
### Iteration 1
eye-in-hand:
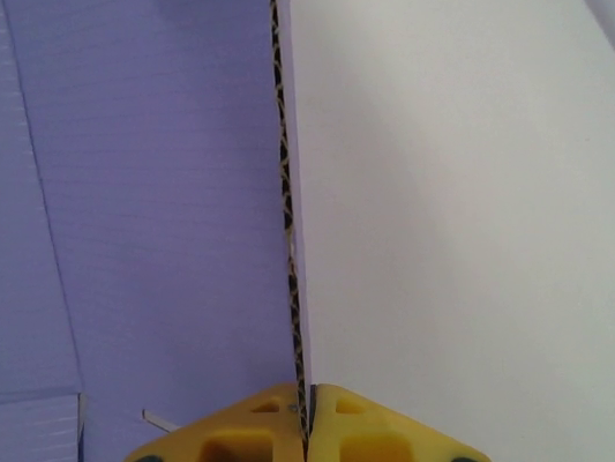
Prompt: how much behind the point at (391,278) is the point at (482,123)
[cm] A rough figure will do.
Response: 7

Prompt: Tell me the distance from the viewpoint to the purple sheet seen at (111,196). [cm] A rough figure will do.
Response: 14


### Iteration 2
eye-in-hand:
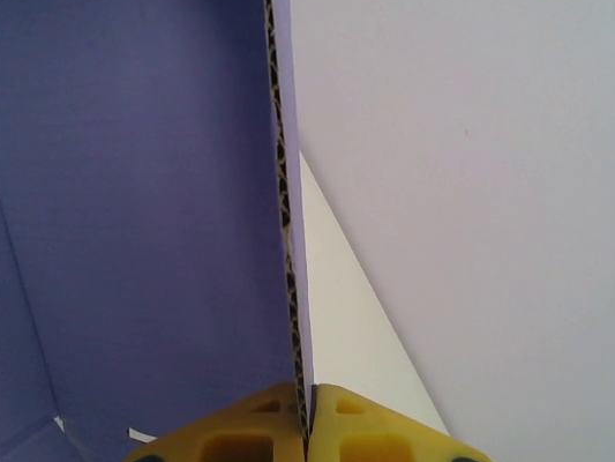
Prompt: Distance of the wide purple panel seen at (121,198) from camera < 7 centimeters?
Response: No.


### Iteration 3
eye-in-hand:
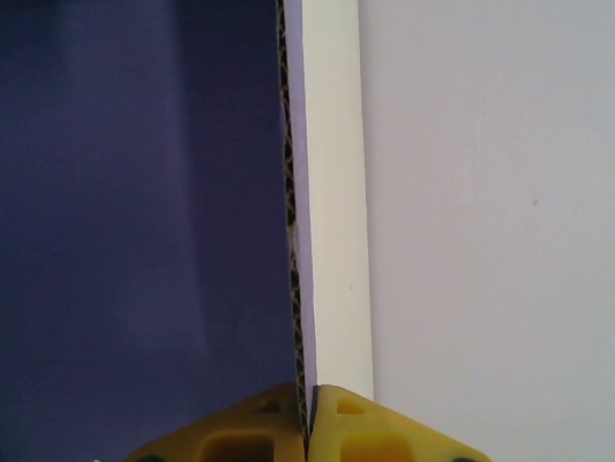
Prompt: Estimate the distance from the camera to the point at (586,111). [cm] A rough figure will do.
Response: 40

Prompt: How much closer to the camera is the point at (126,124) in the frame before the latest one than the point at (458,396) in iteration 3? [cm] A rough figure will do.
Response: 42

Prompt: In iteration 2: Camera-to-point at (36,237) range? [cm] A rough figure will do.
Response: 16


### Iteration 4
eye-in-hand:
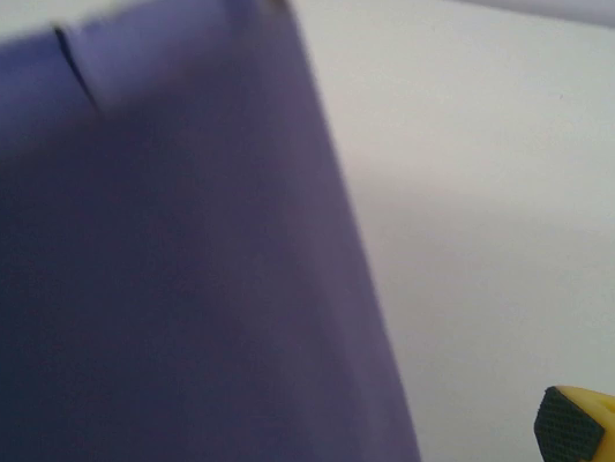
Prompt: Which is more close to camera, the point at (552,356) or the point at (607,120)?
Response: point at (552,356)

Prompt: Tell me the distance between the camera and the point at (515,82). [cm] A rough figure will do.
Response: 36

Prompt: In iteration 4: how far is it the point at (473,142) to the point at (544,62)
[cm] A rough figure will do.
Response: 11

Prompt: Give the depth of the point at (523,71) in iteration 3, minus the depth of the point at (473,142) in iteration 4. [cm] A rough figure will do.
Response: 10


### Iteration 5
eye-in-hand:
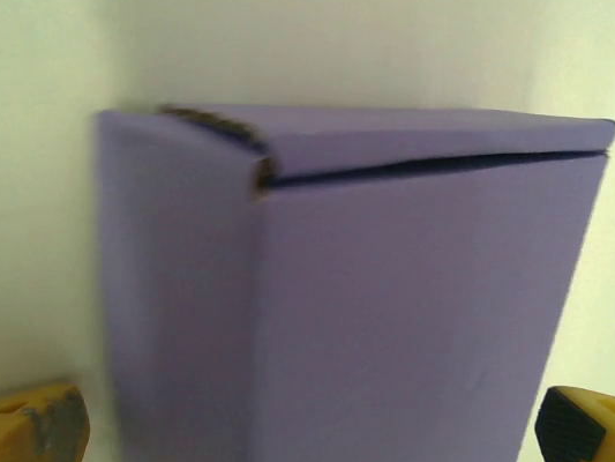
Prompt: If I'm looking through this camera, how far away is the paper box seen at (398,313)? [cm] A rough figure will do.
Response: 9

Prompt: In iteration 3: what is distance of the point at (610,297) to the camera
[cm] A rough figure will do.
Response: 44

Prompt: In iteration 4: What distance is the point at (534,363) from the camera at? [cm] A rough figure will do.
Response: 23

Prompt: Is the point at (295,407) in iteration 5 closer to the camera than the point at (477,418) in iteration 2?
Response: Yes.

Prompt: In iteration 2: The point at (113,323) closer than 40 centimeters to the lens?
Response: Yes.

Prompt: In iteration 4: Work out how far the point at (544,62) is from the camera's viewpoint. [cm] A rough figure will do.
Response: 37

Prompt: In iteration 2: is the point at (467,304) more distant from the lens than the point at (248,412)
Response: Yes.

